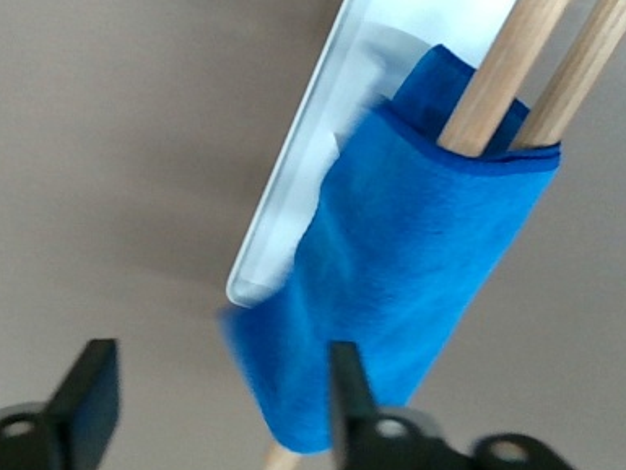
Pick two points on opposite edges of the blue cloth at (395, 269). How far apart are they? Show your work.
True size ≈ 7.8 cm
Endpoints: (316, 213), (461, 315)
Size in the image = √((461 − 316)² + (315 − 213)²) = 177 px
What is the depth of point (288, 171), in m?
0.364
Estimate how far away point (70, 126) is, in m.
0.354
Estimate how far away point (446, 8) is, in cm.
33.0
